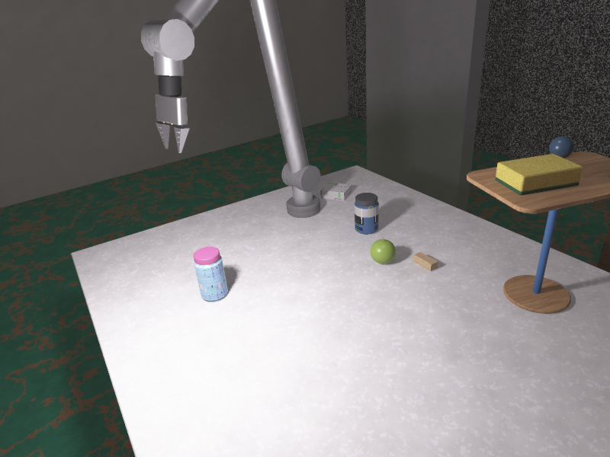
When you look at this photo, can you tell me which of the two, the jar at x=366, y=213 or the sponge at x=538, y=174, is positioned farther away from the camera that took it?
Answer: The jar is the more distant one.
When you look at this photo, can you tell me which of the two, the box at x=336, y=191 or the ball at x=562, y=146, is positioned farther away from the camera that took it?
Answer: The box is the more distant one.
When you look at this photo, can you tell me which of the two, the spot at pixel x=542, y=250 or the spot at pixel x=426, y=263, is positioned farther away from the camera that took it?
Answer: The spot at pixel x=426, y=263 is the more distant one.
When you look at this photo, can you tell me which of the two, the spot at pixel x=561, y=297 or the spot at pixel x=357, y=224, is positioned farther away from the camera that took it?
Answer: The spot at pixel x=357, y=224 is the more distant one.
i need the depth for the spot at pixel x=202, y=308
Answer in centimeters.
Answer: Its depth is about 97.9 cm.
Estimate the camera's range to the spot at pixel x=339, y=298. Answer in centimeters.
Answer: Somewhere near 97.5 cm.
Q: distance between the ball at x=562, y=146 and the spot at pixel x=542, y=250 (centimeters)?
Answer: The distance is about 20.4 cm.
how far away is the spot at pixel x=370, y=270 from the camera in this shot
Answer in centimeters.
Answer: Approximately 105.8 cm.
